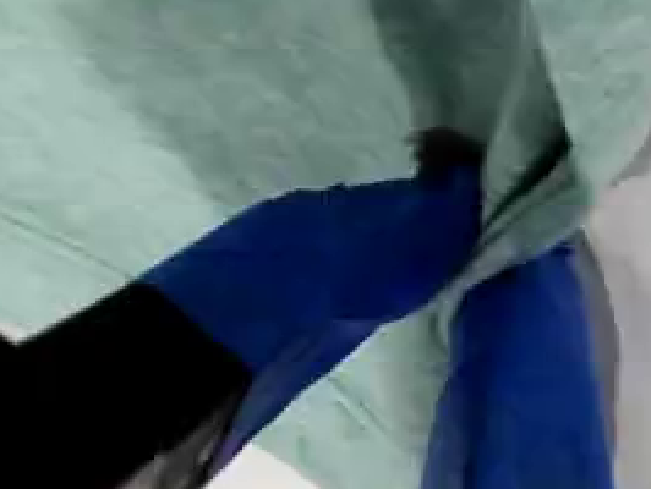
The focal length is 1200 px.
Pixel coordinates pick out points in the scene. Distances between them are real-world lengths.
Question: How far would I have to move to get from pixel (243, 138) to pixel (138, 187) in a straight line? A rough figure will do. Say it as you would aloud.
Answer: Two centimetres.

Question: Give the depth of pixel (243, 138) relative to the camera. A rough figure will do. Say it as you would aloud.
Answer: Sixteen centimetres.

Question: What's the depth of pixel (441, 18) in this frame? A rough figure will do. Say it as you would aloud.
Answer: Fourteen centimetres.

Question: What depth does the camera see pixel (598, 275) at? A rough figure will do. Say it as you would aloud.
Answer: Sixteen centimetres.

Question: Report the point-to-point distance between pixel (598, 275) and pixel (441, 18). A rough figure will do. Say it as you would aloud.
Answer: Four centimetres.

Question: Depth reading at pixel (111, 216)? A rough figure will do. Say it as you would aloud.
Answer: Eighteen centimetres.

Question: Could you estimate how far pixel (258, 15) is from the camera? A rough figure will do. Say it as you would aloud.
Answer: Fifteen centimetres.

